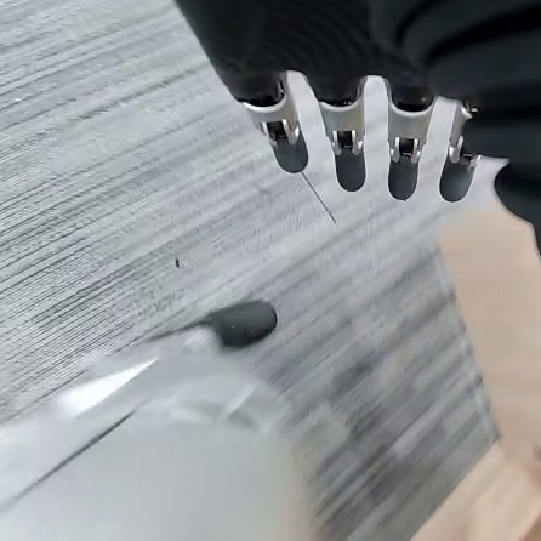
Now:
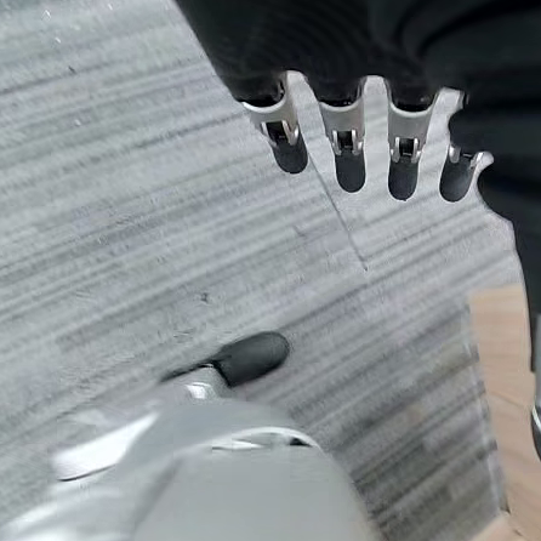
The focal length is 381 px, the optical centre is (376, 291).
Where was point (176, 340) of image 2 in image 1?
[155, 307]
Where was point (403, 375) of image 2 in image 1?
[386, 321]
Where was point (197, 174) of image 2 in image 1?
[149, 139]
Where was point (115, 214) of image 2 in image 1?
[71, 187]
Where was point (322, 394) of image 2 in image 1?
[308, 347]
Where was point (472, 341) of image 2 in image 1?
[448, 280]
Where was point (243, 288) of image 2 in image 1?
[214, 250]
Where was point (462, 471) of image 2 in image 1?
[454, 405]
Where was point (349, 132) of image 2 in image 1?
on the gripper
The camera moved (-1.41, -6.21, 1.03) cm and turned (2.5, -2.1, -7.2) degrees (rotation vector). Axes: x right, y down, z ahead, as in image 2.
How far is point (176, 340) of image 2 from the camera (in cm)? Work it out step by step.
Match in image 1: (155, 307)
Lens distortion: small
Without the rotation = (155, 307) rotated by (-2.5, 2.1, 7.2) degrees = (172, 297)
Disparity in y = 297 - 340 = -43 px
Pixels from centre = 297 - 291 = 6 px
Depth = (focal length · move down - pixels from centre · move ahead) / disparity = (381 · (-6.21) - 6 · 1.03) / (-43) = (-2366.01 - 6.18) / (-43) = -2372.19 / (-43) = 55.2 cm
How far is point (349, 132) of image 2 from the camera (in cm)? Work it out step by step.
Match in image 1: it moves with the camera, so can't triangulate
Depth by eye ≈ 15.6 cm
